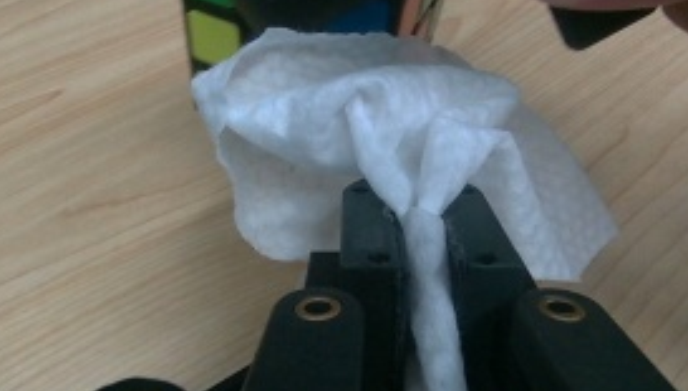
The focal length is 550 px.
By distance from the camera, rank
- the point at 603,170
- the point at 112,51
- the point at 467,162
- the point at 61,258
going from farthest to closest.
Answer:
1. the point at 112,51
2. the point at 603,170
3. the point at 61,258
4. the point at 467,162

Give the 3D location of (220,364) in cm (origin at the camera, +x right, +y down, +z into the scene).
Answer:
(-3.4, 4.6, 14.9)

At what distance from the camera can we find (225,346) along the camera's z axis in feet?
0.50

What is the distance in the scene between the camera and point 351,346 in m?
0.06

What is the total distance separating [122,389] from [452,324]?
0.05m

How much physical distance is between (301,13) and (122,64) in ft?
0.47

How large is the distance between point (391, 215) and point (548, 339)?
0.119ft

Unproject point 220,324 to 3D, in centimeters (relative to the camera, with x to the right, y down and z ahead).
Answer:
(-3.5, 3.7, 15.7)

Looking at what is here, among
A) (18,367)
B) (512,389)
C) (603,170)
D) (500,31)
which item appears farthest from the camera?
(500,31)

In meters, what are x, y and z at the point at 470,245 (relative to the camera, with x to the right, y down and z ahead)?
(0.019, 0.008, 0.083)

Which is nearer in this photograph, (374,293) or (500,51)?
(374,293)

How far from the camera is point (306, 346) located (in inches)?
2.53

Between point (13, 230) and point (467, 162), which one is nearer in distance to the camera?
point (467, 162)

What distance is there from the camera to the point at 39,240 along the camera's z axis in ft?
0.56

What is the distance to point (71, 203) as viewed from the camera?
0.594 feet

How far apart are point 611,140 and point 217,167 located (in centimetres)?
15.2

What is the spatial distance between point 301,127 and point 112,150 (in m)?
0.12

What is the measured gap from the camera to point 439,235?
3.59 inches

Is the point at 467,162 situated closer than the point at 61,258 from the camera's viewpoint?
Yes

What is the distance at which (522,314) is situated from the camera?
70mm

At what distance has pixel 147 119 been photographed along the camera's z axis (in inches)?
8.14

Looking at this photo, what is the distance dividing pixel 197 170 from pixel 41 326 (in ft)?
0.23

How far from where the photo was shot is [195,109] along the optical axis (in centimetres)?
21.1
